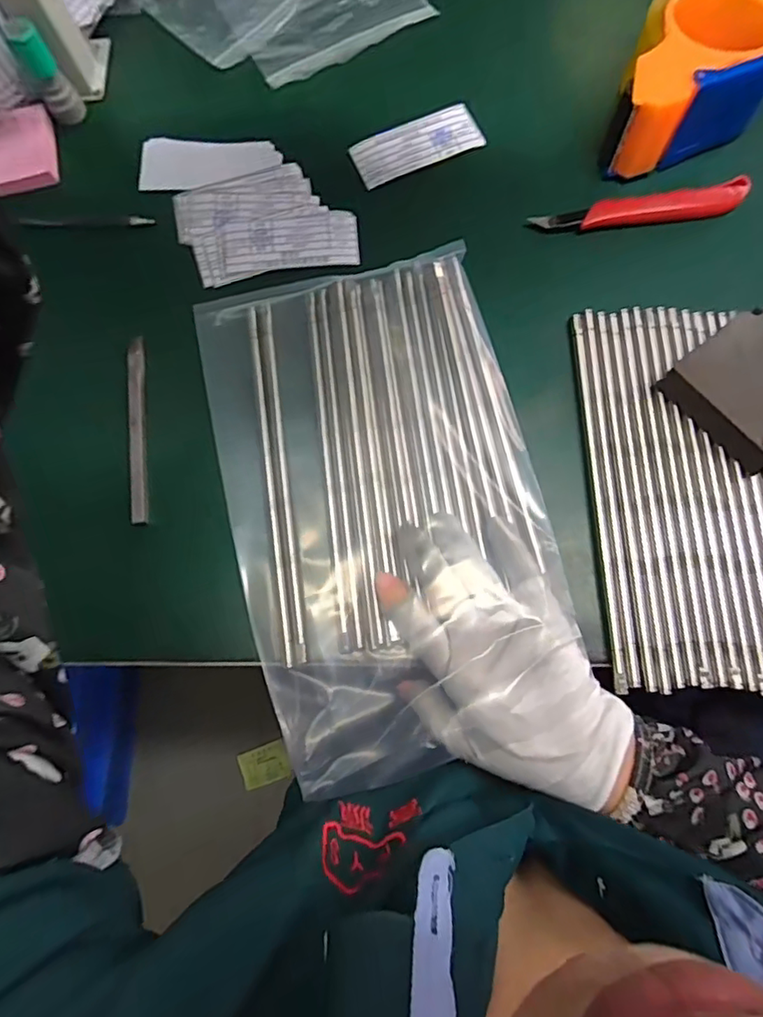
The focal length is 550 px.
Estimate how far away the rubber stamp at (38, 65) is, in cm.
41.4
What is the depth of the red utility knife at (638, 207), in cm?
39.8
